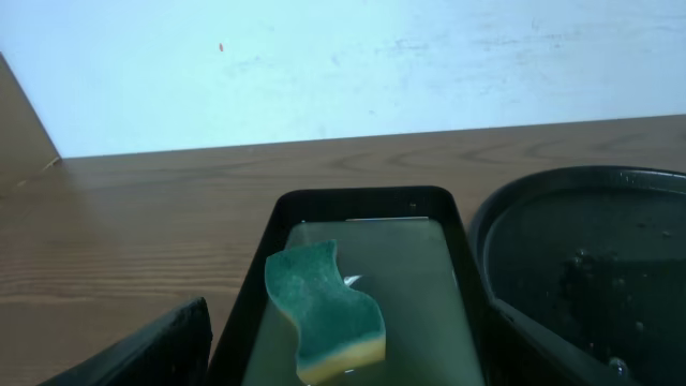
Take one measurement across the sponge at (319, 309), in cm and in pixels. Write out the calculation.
Real span ≈ 6.2 cm
Opposite edges: (289, 320), (365, 293)
Span in the image = √((365 - 289)² + (320 - 293)²) = 81 px
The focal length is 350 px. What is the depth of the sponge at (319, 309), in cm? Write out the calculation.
Depth = focal length × real span / span in the image = 350 × 6.2 / 81 = 26.8 cm
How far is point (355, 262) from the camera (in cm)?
34.4
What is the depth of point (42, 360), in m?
0.28
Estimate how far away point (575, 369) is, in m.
0.06
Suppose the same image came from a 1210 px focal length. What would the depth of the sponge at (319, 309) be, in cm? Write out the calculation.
Depth = focal length × real span / span in the image = 1210 × 6.2 / 81 = 92.6 cm
